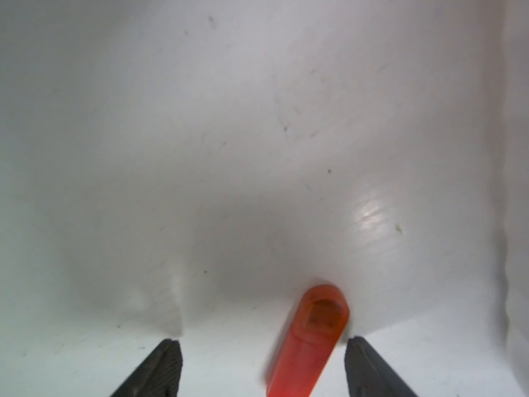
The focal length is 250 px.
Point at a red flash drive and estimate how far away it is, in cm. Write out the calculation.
Location: (321, 317)
Edge pixels: (284, 340), (328, 358)
Size in the image = sqrt((328 - 284)^2 + (358 - 340)^2) = 48 px
Actual size ≈ 1.8 cm
Depth = focal length * actual size / size in the image = 250 * 1.8 / 48 = 9.4 cm
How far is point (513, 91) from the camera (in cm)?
6.2
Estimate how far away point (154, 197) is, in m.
0.080
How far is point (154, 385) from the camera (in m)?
0.075
